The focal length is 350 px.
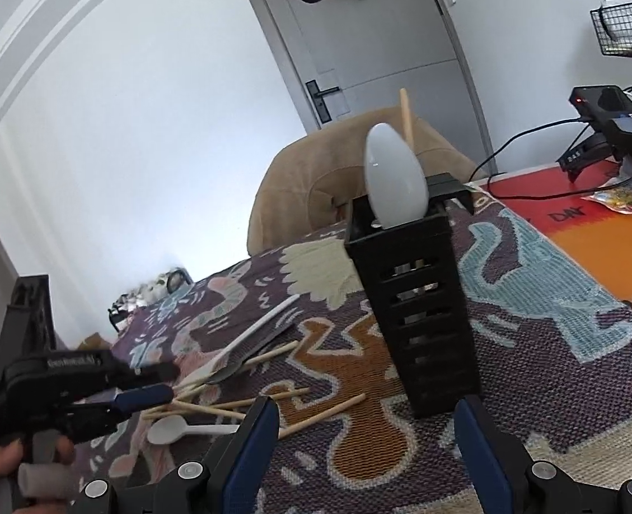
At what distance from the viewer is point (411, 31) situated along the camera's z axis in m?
1.402

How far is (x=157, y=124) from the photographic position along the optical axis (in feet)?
5.517

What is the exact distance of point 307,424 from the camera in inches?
8.63

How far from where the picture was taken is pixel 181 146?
173.2cm

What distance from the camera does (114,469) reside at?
260 mm

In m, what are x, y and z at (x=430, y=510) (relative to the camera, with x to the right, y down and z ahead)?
(0.053, 0.123, 0.128)

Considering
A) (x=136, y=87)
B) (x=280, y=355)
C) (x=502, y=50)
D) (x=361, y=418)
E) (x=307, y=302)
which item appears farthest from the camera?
(x=136, y=87)

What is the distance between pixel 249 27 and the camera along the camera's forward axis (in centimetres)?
145.3

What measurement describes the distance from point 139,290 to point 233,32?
1.595 m

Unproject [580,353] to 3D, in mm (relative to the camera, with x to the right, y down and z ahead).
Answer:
(165, 55, 163)

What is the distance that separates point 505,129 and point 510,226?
129.5 centimetres

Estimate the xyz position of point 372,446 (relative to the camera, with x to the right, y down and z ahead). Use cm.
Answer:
(3.2, 11.3, 18.2)

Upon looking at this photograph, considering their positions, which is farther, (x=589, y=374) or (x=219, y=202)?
(x=219, y=202)

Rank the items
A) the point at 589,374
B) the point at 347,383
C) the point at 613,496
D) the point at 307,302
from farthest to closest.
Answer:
the point at 307,302 > the point at 347,383 > the point at 589,374 > the point at 613,496

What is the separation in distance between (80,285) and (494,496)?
9.159ft

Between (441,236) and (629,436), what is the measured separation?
144 mm

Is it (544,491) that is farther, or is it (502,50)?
(502,50)

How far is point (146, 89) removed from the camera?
1.598 metres

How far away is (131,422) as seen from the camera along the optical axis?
1.054 ft

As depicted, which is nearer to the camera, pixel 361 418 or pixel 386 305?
pixel 386 305

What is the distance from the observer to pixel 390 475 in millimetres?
158

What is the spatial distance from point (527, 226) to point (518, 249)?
0.039 metres

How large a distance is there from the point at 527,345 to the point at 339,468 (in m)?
0.147
